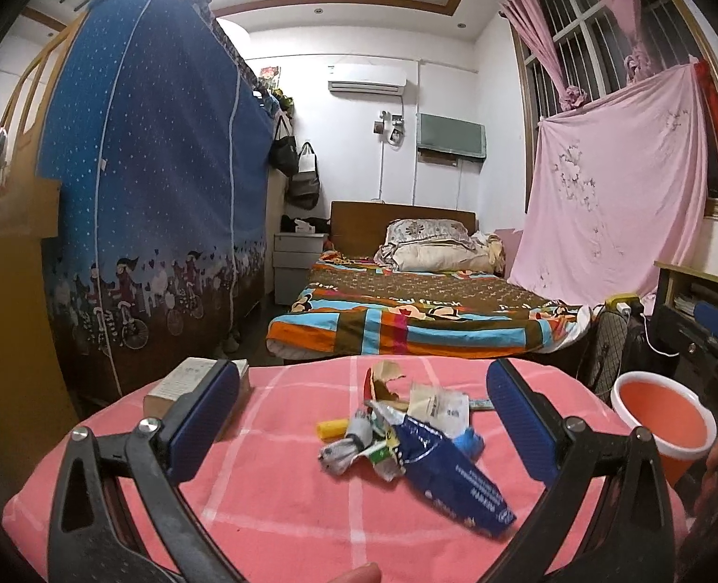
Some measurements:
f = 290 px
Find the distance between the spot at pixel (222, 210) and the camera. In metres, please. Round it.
Roughly 1.1 m
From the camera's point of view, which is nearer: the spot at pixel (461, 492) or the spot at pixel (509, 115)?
The spot at pixel (461, 492)
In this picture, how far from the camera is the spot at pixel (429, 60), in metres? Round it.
Roughly 2.4 m
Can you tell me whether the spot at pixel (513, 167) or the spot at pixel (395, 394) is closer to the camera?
The spot at pixel (395, 394)
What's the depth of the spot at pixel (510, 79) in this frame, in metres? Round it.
Roughly 1.8 m
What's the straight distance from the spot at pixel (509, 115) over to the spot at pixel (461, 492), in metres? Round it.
Roughly 2.8 m
